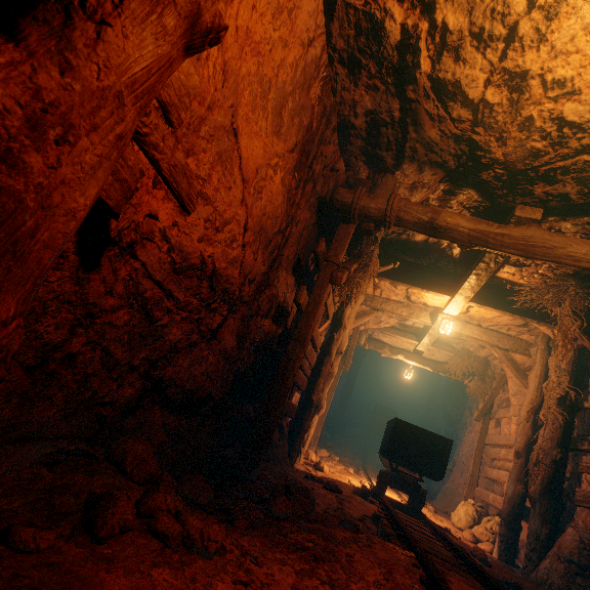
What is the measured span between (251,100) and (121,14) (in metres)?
2.25

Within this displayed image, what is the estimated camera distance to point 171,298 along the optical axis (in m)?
2.57

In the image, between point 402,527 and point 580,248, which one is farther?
point 580,248

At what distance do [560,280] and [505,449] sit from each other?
4.59 m

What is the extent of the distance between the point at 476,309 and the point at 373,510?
481cm

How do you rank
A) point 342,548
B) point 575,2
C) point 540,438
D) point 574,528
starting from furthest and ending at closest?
point 540,438 > point 574,528 > point 575,2 > point 342,548

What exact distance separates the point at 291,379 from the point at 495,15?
13.2 ft

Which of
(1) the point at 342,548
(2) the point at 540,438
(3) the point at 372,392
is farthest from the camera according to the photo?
(3) the point at 372,392

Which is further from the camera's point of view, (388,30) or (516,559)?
(516,559)

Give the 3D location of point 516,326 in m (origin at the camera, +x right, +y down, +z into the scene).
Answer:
(5.00, 0.73, 7.58)

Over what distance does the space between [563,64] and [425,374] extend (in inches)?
752

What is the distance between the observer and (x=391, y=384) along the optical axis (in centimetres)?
2046

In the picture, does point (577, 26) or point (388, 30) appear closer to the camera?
point (577, 26)

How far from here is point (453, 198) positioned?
16.1 feet

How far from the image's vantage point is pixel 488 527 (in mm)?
7156

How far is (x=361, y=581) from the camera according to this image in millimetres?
2017

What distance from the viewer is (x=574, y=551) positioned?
459 centimetres

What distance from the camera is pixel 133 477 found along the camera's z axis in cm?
197

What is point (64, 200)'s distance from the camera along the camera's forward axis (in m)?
0.81

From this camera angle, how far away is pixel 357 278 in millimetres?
5812

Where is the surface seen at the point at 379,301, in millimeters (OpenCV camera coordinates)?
(2159, 197, 8520)

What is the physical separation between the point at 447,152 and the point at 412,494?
5.59 m

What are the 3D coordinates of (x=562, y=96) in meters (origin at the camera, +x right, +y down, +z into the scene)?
(2.42, -1.79, 3.13)
